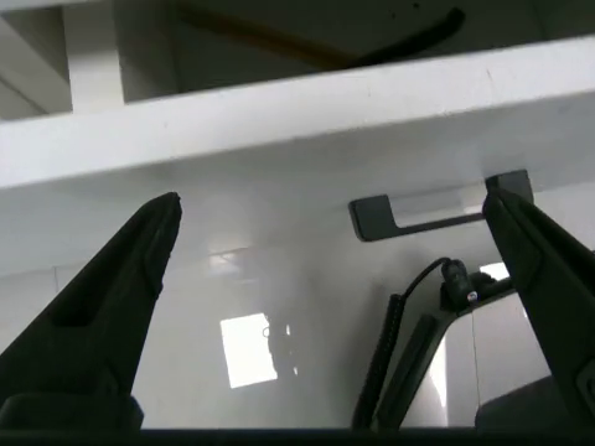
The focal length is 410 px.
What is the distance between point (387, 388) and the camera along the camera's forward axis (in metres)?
0.44

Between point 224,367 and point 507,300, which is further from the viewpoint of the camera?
point 224,367

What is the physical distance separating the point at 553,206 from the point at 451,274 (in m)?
0.26

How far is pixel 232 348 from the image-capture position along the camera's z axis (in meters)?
0.60

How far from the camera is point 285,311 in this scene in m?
0.61

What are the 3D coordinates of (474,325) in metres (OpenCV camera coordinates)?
(0.180, 0.105, 0.410)

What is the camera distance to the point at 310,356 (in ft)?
1.99

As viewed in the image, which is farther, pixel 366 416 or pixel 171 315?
pixel 171 315

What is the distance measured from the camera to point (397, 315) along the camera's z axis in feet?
1.69

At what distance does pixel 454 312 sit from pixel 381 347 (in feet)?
0.38

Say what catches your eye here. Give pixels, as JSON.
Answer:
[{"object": "thin wooden stick", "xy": [270, 45]}, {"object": "dark curved utensil", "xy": [414, 36]}, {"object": "black bar handle", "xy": [376, 219]}]

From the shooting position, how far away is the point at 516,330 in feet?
1.35

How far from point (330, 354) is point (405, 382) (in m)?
0.20

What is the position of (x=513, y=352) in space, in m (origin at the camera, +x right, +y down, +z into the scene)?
(0.222, 0.133, 0.410)

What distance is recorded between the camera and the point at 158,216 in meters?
0.12

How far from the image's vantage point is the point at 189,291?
58.8cm

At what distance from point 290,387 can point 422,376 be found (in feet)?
0.84

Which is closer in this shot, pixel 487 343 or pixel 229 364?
pixel 487 343
